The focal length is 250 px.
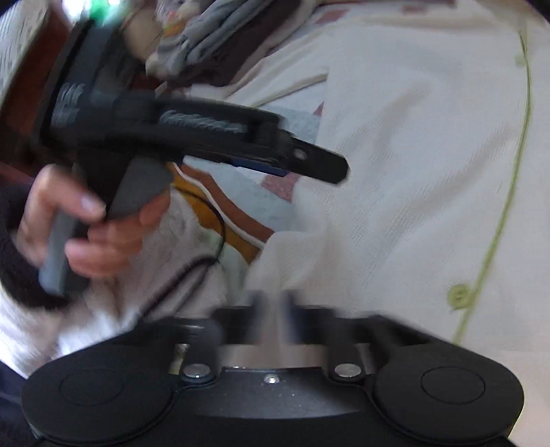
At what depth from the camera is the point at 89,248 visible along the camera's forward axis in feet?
0.43

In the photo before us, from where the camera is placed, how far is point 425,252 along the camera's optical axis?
0.16 m

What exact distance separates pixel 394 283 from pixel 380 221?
0.164ft

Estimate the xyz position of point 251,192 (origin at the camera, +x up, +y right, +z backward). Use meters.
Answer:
(0.055, -0.024, -0.321)

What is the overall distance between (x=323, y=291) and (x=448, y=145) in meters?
0.16

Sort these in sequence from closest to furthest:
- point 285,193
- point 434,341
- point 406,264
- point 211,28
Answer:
point 434,341 → point 406,264 → point 285,193 → point 211,28

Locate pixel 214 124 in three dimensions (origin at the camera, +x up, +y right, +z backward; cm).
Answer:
(4.3, -2.2, -9.2)

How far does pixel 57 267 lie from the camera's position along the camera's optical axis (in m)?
0.13

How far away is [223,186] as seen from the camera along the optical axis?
1.199 ft

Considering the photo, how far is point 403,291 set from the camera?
6.37 inches

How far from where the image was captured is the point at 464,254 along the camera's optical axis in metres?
0.14

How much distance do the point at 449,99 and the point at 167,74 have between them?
477 millimetres

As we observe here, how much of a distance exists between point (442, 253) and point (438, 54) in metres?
0.24

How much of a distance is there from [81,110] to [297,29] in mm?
557

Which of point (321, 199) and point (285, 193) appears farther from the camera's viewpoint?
point (285, 193)

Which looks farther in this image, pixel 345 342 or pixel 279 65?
pixel 279 65

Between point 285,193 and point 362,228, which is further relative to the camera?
point 285,193

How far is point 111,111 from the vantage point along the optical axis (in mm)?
89

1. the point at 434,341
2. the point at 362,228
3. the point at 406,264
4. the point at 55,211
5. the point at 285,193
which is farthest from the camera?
the point at 285,193

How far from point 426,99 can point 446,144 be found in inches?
2.46

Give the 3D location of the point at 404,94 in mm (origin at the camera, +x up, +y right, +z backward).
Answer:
(144, 136, -207)

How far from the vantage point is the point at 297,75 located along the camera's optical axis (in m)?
0.34

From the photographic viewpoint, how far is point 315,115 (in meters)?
0.30
